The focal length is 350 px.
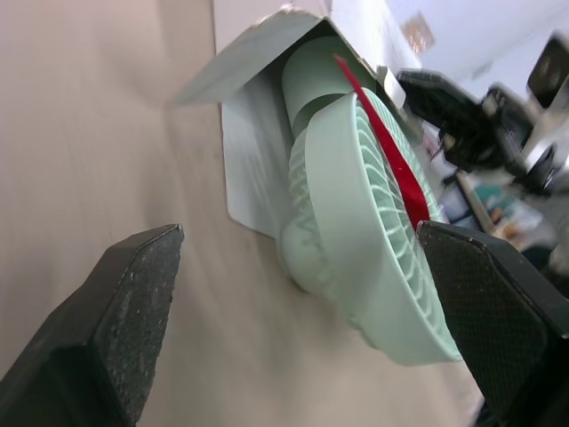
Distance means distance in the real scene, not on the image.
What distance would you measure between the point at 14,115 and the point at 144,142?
4.5cm

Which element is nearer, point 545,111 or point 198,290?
point 198,290

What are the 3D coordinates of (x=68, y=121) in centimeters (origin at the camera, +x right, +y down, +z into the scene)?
(-7.6, -3.3, 12.1)

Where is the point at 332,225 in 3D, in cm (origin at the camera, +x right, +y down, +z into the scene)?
(1.8, 0.4, 12.9)

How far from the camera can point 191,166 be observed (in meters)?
0.158

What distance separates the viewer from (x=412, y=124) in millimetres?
281

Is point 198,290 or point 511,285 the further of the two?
point 198,290

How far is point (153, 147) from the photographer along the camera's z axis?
146mm

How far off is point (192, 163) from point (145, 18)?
86 mm

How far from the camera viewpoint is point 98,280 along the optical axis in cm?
6.4

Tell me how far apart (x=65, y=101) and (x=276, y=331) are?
0.124 m

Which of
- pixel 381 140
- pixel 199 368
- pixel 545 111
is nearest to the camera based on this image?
pixel 199 368

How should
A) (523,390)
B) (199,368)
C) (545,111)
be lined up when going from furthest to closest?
(545,111) > (199,368) > (523,390)

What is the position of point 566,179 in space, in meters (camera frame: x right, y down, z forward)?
(0.213, -0.027, 0.259)

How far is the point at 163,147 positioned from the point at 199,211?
32mm

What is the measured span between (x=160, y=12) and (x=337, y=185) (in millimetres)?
147

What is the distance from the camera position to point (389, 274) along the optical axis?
117 mm

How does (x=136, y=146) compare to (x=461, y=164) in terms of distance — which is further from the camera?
(x=461, y=164)

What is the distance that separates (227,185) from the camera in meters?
0.170

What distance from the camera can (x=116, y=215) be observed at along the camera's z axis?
121 millimetres

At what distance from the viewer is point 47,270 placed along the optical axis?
9.7 cm

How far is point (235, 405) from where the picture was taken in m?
0.124

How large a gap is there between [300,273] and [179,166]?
7.4cm
